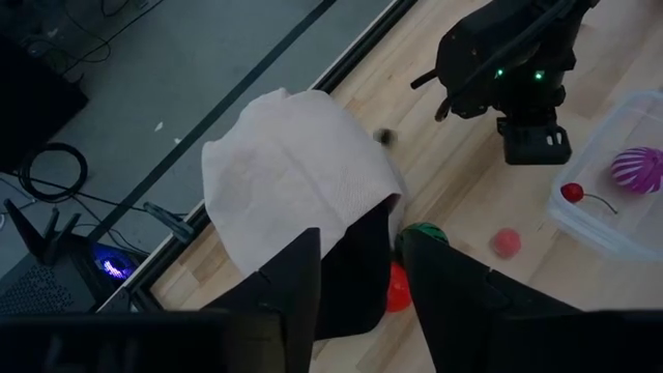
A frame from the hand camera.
Tell me whether the spiky magenta ball at x=636, y=169 is left or right of the end effector.
right

How far forward until the jaws are level with the red ball at x=399, y=298?
213 mm

Looking at the image, does the red ball at x=399, y=298 sit to the right of the end effector? (Y/N)
Y

camera image wise should i go up or down to be aiming at the red ball at x=399, y=298
down

